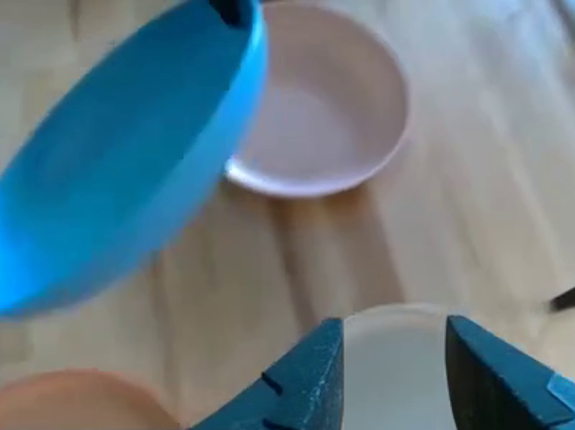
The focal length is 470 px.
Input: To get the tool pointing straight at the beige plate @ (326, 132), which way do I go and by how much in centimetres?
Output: Shift it 3.5 cm to the left and 1.5 cm up.
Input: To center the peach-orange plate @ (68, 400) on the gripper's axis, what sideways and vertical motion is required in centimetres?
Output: About 20.3 cm to the left and 14.3 cm down.
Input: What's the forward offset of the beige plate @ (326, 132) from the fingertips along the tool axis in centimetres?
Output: Estimated 32.8 cm.
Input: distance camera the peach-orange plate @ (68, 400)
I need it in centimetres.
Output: Somewhere near 31.0 cm.
